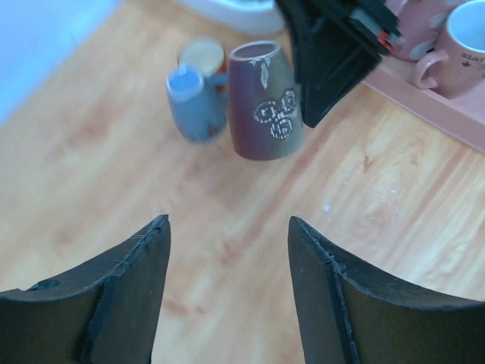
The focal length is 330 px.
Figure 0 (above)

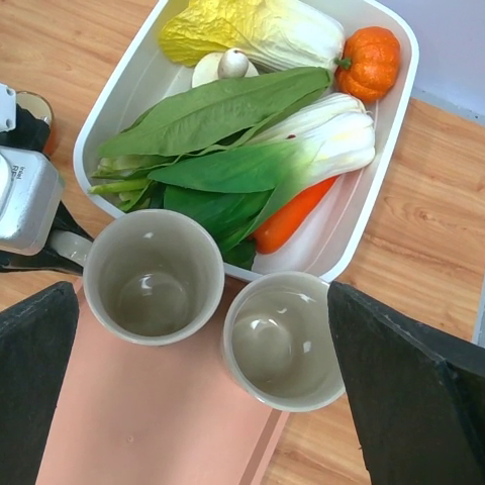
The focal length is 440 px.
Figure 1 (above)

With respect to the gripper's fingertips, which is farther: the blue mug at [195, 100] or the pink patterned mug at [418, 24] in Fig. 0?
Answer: pink patterned mug
